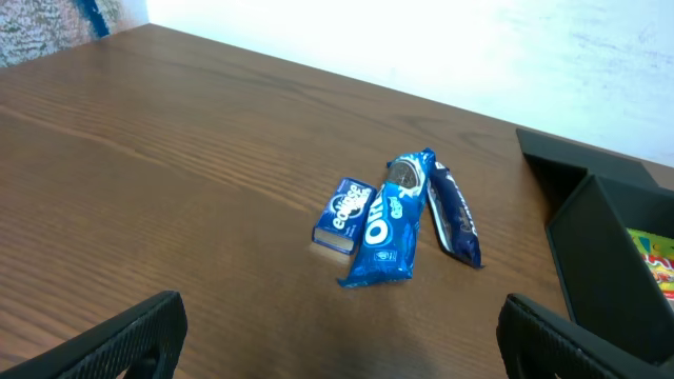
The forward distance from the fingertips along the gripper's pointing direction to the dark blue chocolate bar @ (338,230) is eighteen centimetres.
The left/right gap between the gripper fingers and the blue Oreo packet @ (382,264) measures three centimetres right.
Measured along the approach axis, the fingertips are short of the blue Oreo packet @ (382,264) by fourteen centimetres.
